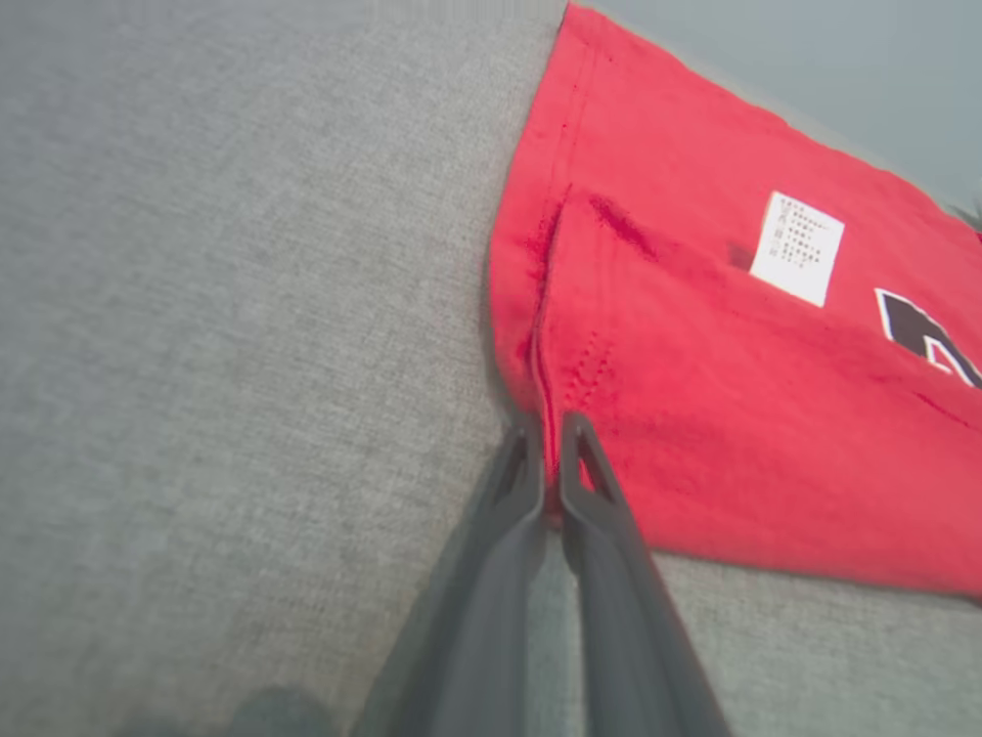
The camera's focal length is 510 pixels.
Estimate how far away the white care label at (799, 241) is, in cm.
16.8
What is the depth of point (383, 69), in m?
0.17
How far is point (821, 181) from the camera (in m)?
0.22
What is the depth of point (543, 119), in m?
0.17
